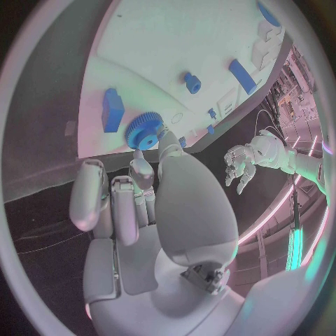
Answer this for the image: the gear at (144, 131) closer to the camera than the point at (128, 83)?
no
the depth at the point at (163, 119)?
around 14.7 centimeters
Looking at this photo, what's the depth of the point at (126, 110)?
around 9.4 centimeters
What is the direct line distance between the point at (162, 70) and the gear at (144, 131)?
around 6.9 centimeters
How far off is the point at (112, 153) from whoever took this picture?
around 14.8 centimeters
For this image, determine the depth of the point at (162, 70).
around 6.3 centimeters
